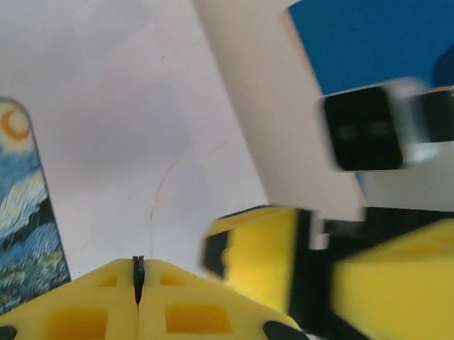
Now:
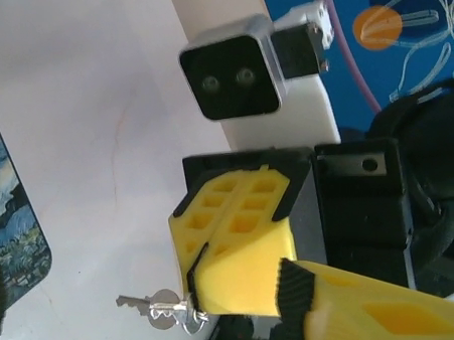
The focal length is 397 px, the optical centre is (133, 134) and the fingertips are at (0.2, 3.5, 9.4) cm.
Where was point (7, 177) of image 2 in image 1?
[35, 188]
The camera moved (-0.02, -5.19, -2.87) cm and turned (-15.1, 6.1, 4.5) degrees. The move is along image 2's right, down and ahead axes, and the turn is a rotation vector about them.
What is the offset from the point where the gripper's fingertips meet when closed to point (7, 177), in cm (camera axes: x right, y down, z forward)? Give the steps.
Match in image 1: (35, 188)
Lens distortion: small
Without the rotation = (35, 188) rotated by (15.1, -6.1, -4.5) degrees = (-10, 92)
Shift in y = 92 − 177 = -85 px
Pixels from centre = 92 − 134 = -42 px
Depth = (focal length × move down − pixels from centre × move ahead) ÷ shift = (397 × (-5.19) − (-42) × (-2.87)) ÷ (-85) = (-2060.43 − 120.54) ÷ (-85) = -2180.97 ÷ (-85) = 25.7 cm
Right of the camera = (x − centre x) × depth ÷ focal length = (7 − 133) × 25.7 ÷ 397 = -8.2 cm
Down from the camera = (y − centre y) × depth ÷ focal length = (177 − 134) × 25.7 ÷ 397 = 2.8 cm
Offset = (right, down, depth) − fingertips = (-8.2, 2.8, 25.7) − (0.2, 3.5, 9.4) = (-8.4, -0.7, 16.3) cm
Would the fingertips close on that exact spot? no
